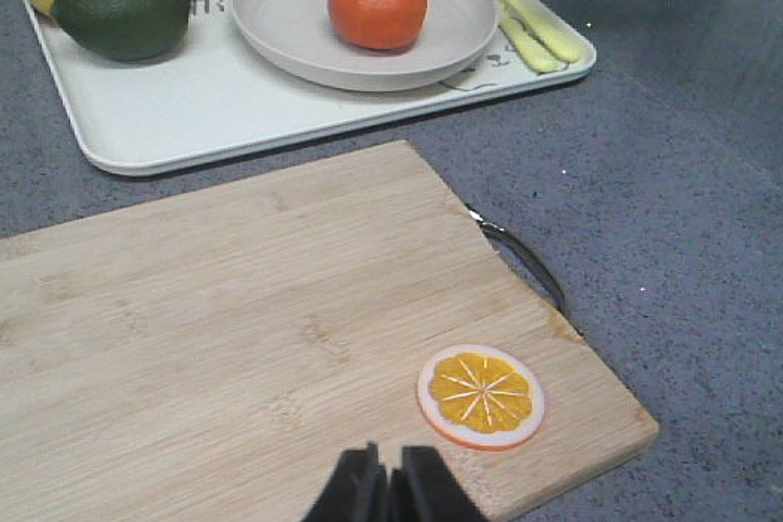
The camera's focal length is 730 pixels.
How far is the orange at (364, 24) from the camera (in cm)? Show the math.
True size ≈ 6.3 cm
Edges: (333, 24), (422, 24)
Apparent size = 422 - 333 = 89 px
Distance = focal length × true size / apparent size = 730 × 6.3 / 89 = 51.7 cm
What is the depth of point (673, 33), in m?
0.611
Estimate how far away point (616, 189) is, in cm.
46.8
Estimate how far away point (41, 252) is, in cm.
36.9
